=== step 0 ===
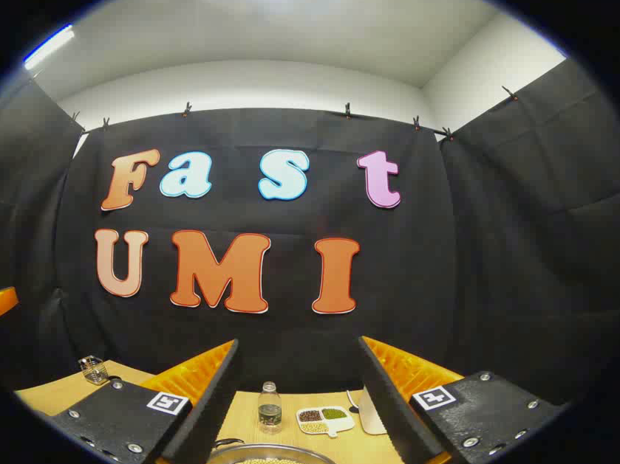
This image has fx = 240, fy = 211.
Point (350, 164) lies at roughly 37 inches from the camera.
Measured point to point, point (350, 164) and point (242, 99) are 44 inches apart.
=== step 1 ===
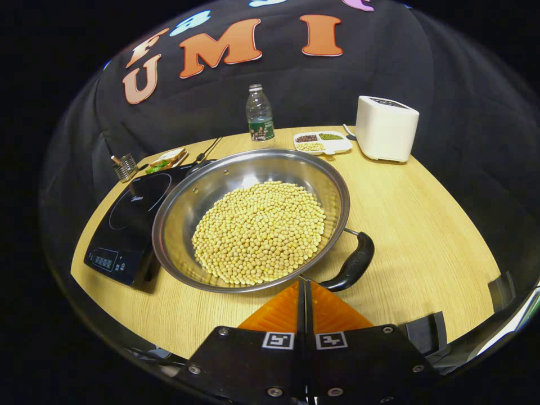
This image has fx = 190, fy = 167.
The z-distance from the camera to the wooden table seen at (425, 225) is 8 inches.
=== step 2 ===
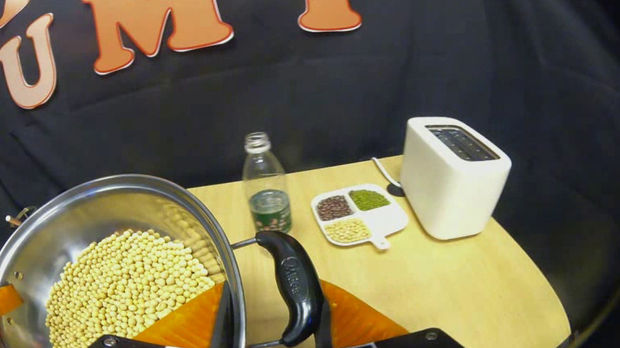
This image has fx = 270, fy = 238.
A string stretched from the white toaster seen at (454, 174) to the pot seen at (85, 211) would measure 18 inches.
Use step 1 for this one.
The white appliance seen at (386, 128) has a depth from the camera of 12 inches.
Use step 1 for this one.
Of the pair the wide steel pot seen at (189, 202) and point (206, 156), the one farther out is point (206, 156).
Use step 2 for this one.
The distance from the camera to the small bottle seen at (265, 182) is 13 inches.
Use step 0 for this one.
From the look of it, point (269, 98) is 57 inches from the camera.
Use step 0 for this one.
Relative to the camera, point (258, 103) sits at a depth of 56 inches.
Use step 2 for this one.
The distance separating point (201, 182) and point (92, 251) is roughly 20 inches.
